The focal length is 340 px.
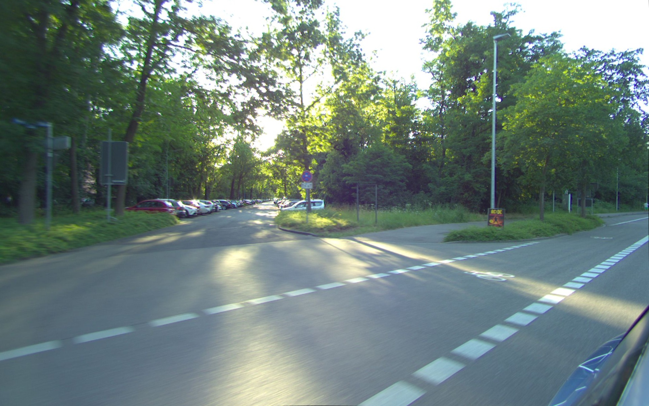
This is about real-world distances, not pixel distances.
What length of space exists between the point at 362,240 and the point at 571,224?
11617mm

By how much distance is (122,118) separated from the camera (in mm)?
17432

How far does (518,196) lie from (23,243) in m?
42.9

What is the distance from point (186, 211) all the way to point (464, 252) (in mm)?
24739

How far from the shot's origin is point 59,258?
29.6 feet

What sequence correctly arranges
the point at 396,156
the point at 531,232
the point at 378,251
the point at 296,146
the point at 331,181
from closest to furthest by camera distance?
1. the point at 378,251
2. the point at 531,232
3. the point at 296,146
4. the point at 396,156
5. the point at 331,181

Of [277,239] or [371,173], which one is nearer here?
[277,239]

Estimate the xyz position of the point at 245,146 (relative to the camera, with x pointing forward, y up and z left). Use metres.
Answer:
(64.49, 9.70, 14.43)

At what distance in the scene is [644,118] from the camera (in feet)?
62.8

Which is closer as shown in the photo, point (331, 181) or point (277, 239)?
point (277, 239)

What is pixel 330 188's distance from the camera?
128ft

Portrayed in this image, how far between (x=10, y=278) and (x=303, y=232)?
36.7 feet

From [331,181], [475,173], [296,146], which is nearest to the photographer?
[296,146]

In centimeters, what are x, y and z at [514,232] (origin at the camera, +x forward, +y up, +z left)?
(1380, -130, -798)

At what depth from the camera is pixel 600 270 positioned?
24.2 ft

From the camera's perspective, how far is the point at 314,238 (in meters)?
14.2

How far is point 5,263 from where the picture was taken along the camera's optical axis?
8.49 metres

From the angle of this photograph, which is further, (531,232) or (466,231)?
(531,232)

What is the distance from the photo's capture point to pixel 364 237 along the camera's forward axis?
14.7 metres

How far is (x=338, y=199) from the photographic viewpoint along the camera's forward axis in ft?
129

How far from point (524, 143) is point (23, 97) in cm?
2139

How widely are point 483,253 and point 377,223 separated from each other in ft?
28.0

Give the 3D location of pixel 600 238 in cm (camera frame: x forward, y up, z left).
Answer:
(1406, -158, -1174)
